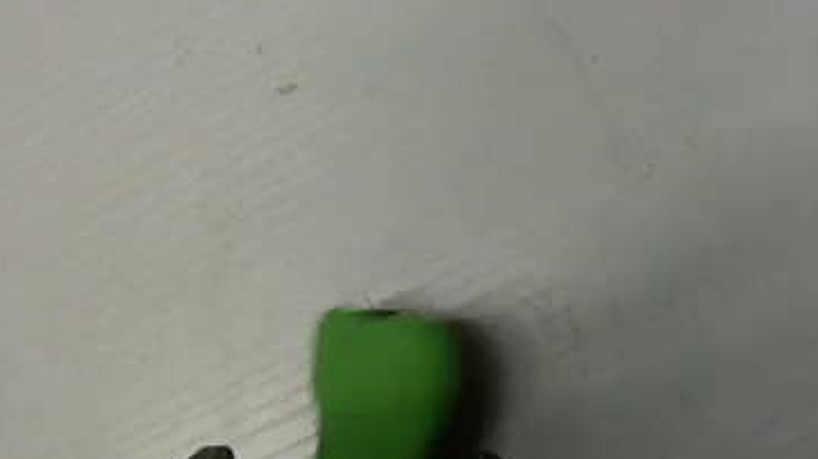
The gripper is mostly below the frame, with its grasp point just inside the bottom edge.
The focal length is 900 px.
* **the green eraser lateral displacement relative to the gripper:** right 0.9 cm
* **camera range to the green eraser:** 13.9 cm
